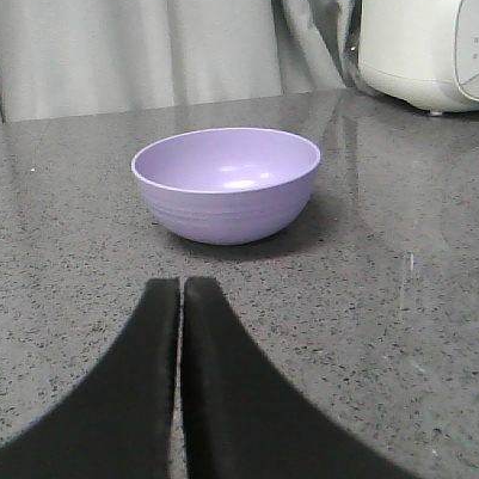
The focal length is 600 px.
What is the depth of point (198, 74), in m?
0.824
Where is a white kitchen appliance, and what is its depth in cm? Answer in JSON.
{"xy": [464, 30], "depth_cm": 59.8}
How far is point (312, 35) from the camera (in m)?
0.808
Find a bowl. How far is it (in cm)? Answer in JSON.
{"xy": [185, 179], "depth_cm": 47.6}
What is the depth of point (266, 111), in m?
0.756
